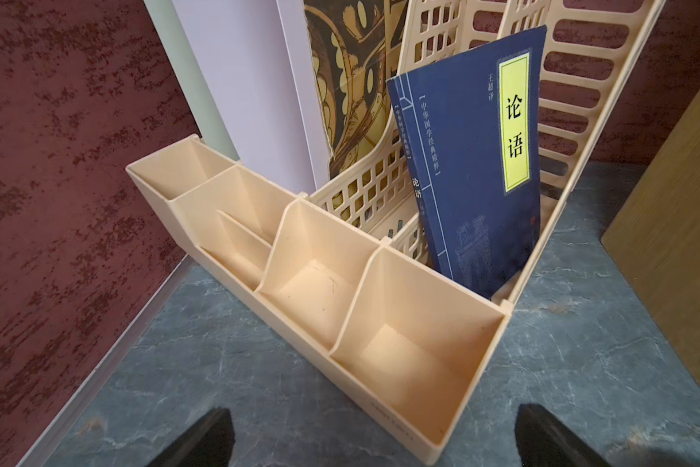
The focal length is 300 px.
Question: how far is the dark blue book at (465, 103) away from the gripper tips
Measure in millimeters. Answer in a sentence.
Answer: From the end effector fingertips to the dark blue book at (465, 103) it is 193 mm.

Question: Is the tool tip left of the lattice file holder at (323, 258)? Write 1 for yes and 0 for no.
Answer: 0

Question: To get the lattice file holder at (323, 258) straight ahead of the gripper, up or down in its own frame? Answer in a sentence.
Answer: In the end effector's frame, pointing straight at the lattice file holder at (323, 258) requires the gripper to move down.

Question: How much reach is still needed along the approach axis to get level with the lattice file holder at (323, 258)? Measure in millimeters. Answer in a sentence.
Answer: The gripper's remaining advance to be level with the lattice file holder at (323, 258) is 163 mm.

